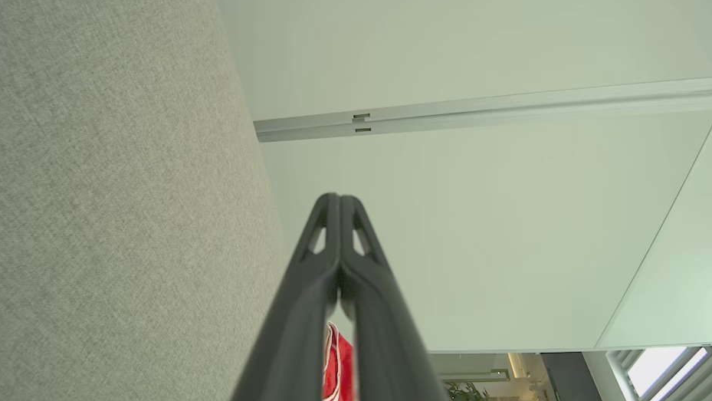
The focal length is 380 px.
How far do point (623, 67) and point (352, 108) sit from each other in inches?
19.68

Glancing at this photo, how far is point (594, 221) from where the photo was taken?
95.7cm

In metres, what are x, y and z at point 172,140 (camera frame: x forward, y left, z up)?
(0.245, 0.125, 0.041)

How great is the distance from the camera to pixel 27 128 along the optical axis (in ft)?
0.472

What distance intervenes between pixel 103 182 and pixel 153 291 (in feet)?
0.255

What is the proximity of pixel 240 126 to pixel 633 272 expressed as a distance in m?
1.172

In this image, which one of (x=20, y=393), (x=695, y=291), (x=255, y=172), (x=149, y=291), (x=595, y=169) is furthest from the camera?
(x=695, y=291)

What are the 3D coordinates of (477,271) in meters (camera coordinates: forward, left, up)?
(1.095, -0.343, -0.200)

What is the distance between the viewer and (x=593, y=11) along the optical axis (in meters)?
0.632

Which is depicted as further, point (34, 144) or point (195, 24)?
point (195, 24)

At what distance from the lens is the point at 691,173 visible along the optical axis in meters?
0.855

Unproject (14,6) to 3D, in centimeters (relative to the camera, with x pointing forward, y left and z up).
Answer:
(13.6, 14.2, 8.1)

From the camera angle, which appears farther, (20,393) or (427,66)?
(427,66)

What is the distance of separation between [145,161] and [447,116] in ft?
2.146

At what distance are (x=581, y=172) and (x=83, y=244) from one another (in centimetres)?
93.9

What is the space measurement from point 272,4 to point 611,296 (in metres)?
1.216

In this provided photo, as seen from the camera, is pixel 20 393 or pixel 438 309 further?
pixel 438 309

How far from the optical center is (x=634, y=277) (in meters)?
1.102

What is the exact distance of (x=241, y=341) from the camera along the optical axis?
1.136 ft

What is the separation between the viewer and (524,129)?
79.1cm

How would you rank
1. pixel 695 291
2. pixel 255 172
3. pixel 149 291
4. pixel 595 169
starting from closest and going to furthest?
pixel 149 291
pixel 255 172
pixel 595 169
pixel 695 291

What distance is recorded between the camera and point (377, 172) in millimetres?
861

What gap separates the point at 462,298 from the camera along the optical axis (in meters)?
1.181
